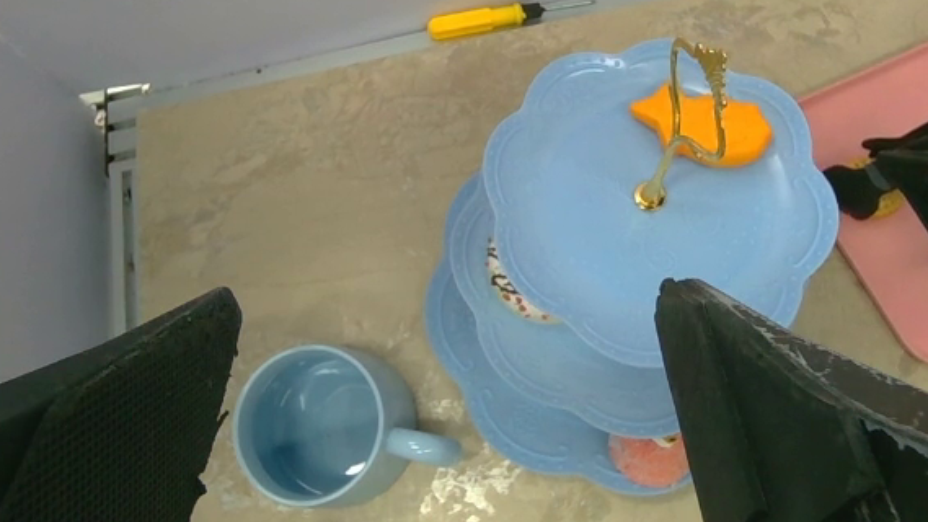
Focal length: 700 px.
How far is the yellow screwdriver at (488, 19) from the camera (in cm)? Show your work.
Actual span ≈ 14.8 cm
Edges: (427, 30), (595, 2)
Span in the image = √((595 − 427)² + (30 − 2)²) = 170 px
Depth = focal length × actual span ÷ span in the image = 700 × 14.8 ÷ 170 = 60.9 cm
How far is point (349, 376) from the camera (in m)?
0.464
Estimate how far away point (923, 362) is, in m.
0.478
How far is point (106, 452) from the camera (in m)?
0.097
